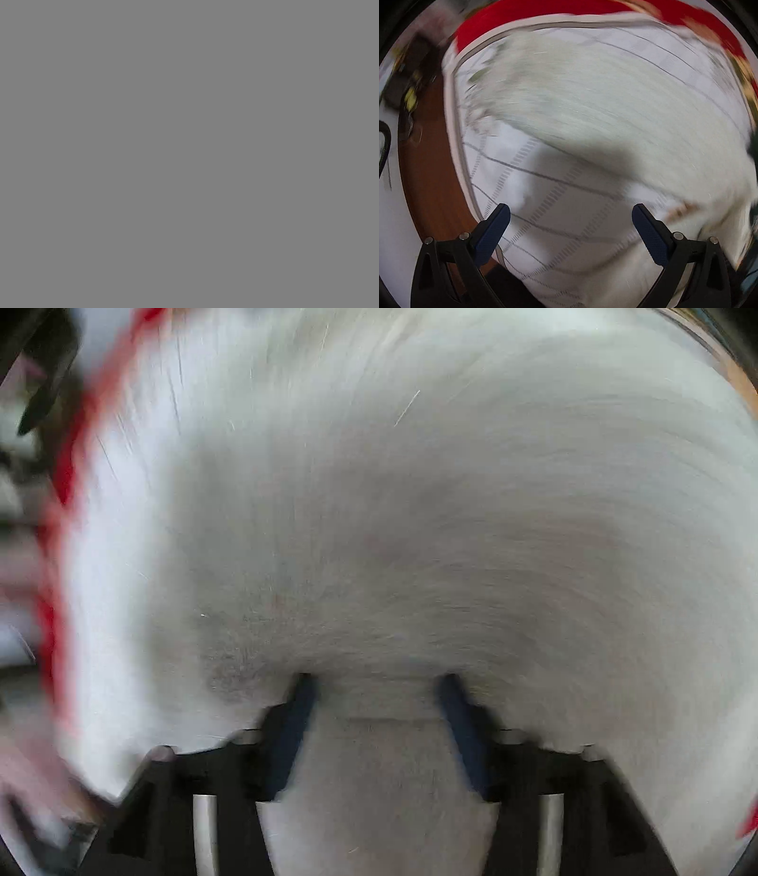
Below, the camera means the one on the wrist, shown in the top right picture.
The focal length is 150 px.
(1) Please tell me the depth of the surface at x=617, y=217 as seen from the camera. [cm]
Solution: 13.7 cm
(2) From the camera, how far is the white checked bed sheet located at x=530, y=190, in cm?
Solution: 14.0 cm
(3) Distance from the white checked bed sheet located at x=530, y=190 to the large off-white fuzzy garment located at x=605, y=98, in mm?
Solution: 119 mm
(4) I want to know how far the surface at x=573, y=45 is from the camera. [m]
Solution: 0.144 m
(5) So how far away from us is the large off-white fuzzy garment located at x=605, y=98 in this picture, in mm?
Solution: 140 mm
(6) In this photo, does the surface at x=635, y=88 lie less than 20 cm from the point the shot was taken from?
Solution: yes
